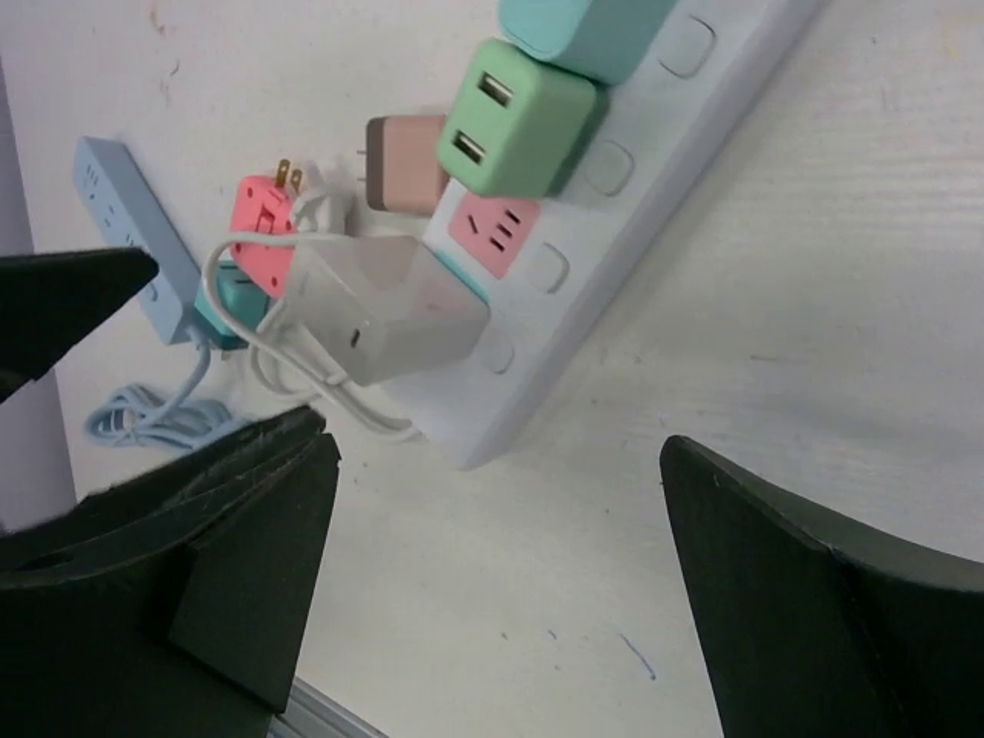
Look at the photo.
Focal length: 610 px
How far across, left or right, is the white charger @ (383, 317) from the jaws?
Roughly 3.9 centimeters left.

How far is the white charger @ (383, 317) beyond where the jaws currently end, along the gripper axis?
Looks like 6.4 centimeters.

